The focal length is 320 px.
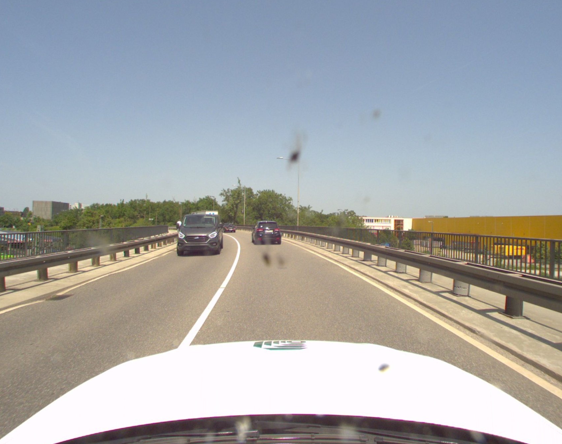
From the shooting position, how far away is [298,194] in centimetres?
3708

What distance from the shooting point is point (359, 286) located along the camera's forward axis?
738cm

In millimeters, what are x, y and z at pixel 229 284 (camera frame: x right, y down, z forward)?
(-1291, 1517, 7932)

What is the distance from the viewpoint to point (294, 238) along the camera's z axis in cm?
2632

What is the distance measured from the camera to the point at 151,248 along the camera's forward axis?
1736cm

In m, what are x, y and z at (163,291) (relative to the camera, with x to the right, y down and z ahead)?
(-2.65, 1.54, 7.20)

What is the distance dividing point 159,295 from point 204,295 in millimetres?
992

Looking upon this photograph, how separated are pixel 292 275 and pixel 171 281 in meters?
3.24

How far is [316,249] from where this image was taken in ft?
54.5

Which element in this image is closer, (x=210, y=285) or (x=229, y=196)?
(x=210, y=285)

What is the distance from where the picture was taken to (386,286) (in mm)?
7311

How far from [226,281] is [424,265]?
4664mm

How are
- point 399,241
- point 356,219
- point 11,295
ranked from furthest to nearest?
point 356,219, point 399,241, point 11,295

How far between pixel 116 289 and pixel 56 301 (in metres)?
1.32

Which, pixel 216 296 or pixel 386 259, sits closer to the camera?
pixel 216 296

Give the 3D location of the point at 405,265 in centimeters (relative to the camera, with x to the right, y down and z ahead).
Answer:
(332, 115, 867)

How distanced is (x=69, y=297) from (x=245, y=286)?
385 centimetres

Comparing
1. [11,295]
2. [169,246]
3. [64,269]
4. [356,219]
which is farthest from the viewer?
[356,219]

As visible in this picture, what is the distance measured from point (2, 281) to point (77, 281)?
1.68m

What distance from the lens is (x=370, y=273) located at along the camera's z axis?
8.76 metres

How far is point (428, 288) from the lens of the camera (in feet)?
21.9

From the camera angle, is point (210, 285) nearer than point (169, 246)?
Yes

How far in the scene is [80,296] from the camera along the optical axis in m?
6.94
